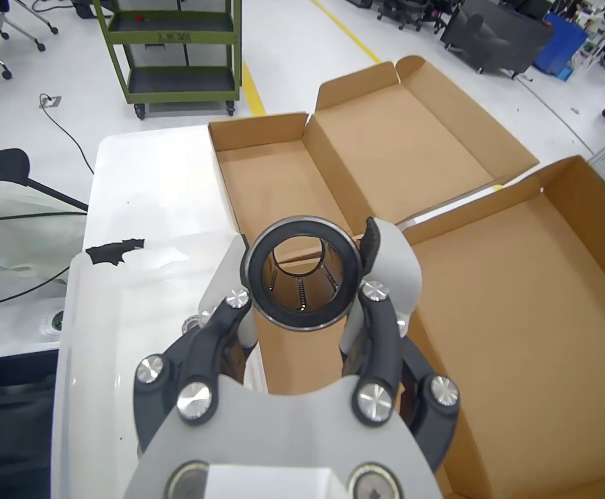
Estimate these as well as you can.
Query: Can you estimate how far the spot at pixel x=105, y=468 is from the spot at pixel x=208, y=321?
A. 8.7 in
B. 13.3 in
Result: B.
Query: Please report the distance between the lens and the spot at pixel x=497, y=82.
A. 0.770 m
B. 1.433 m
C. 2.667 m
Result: C.
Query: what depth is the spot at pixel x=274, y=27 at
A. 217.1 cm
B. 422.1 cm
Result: A.
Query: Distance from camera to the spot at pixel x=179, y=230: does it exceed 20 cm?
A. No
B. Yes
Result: B.
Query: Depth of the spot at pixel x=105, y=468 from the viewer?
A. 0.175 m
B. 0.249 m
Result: B.
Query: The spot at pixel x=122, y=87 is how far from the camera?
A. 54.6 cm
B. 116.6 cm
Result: B.
